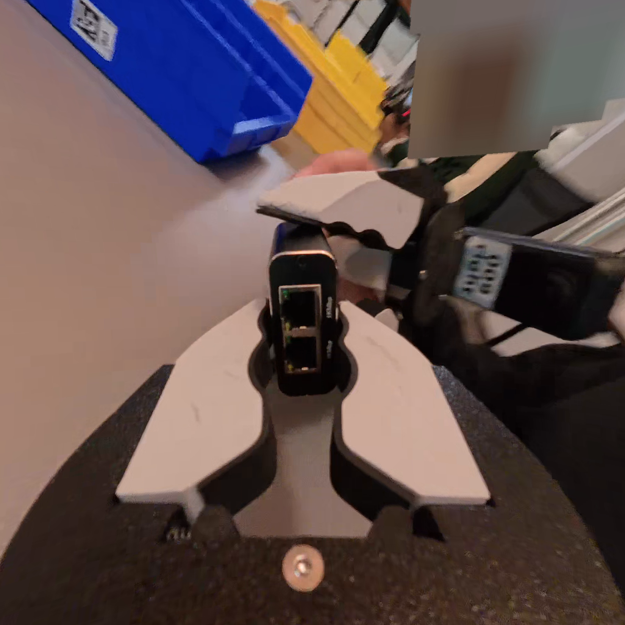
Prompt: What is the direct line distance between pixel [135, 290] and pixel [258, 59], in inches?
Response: 16 inches.

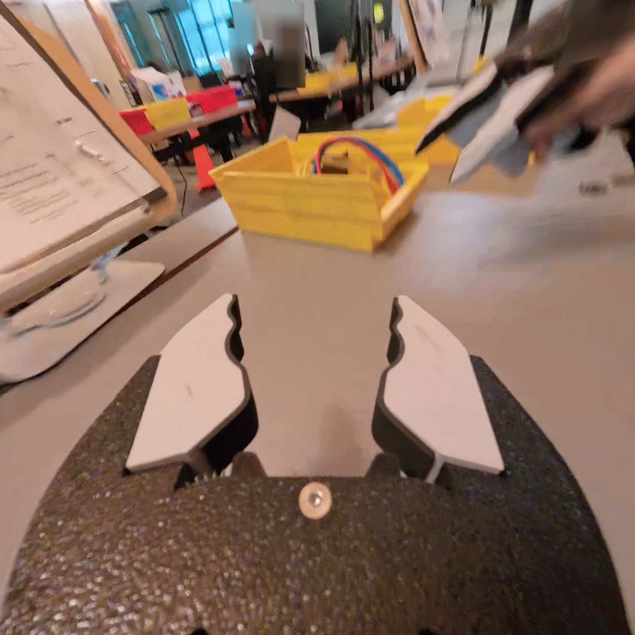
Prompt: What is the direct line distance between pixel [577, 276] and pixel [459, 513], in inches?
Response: 14 inches.

